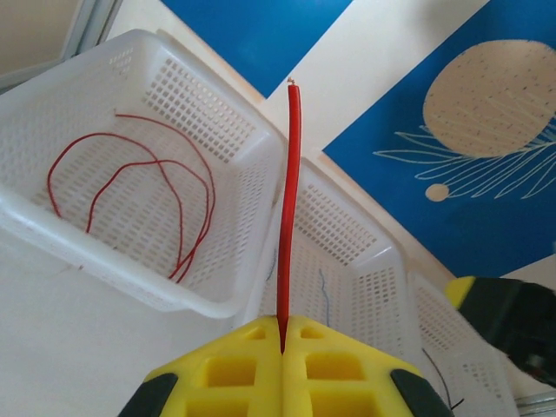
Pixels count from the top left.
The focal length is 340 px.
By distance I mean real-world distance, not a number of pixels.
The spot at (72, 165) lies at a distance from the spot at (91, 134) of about 0.059 metres.
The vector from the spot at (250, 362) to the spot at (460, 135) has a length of 0.541 metres.
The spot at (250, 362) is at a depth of 0.072 metres.
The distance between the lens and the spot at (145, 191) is 0.442 metres.
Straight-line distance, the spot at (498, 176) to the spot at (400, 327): 0.283 metres.
